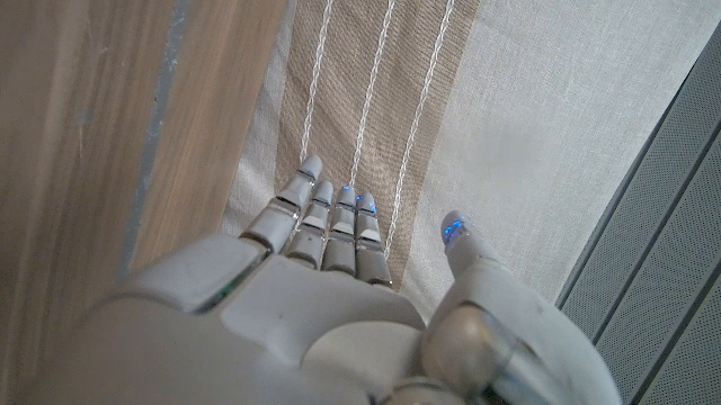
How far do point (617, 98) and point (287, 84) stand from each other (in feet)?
2.050

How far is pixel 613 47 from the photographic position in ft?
1.516

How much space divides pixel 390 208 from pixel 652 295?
95.8cm

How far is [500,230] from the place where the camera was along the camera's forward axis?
1.879 ft

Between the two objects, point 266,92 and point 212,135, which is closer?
point 212,135

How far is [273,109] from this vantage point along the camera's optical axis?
18.81 inches

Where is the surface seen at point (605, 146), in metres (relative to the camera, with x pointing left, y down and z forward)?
(-0.479, -0.119, 0.501)

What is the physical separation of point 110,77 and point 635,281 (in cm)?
134.1

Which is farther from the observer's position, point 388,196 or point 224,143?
point 388,196

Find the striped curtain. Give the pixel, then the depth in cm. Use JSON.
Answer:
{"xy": [339, 68], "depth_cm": 48.0}

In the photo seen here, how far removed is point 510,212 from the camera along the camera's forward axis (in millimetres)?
564

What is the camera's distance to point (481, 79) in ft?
1.654

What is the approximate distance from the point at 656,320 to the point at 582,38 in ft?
2.884

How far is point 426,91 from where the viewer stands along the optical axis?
0.503 metres

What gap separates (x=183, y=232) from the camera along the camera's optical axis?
370mm

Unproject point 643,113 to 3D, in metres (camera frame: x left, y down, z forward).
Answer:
(-0.530, -0.173, 0.479)

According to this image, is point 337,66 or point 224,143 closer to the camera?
point 224,143

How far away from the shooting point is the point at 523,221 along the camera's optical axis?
0.568 meters
